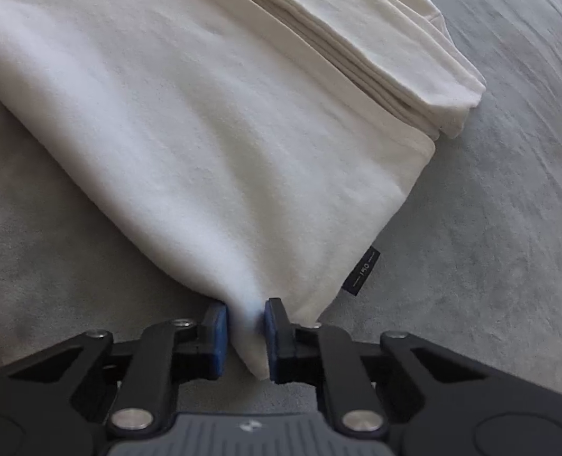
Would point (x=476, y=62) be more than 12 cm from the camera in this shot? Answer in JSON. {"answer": true}
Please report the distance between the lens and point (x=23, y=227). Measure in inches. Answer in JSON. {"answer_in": 5.8}
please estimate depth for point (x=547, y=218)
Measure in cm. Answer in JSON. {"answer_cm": 27.0}
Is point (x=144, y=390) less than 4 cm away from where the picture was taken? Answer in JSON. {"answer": false}
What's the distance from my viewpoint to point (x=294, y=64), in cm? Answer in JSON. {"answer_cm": 18.5}
